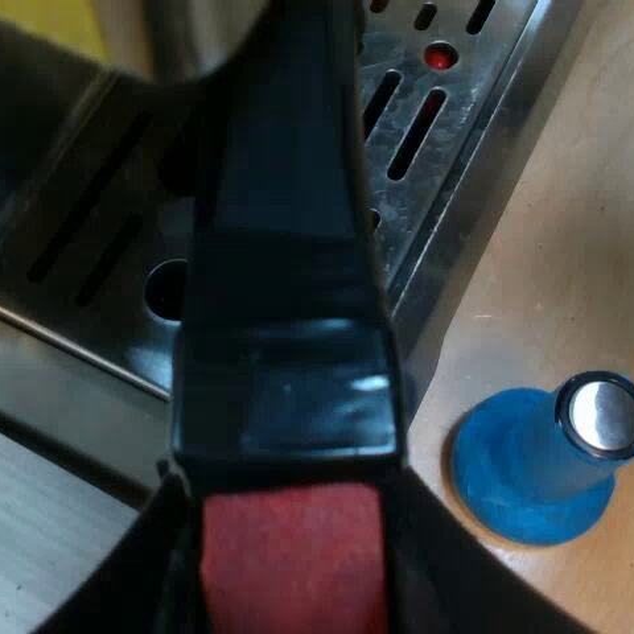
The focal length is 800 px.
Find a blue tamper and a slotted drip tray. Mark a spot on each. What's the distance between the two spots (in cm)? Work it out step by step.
Blue tamper: pixel (532, 462), depth ~ 22.6 cm
Slotted drip tray: pixel (445, 132), depth ~ 24.7 cm
Difference across the image ~ 10.0 cm
Depth difference = 24.7 - 22.6 = 2.1 cm
Straight-line distance = sqrt(difference across the image**2 + depth difference**2) = sqrt(10.0**2 + 2.1**2) = 10.2 cm
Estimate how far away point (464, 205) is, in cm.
24.1
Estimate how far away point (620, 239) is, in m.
0.296
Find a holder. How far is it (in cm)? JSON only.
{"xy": [280, 252], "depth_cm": 9.3}
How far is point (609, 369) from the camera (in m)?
0.278
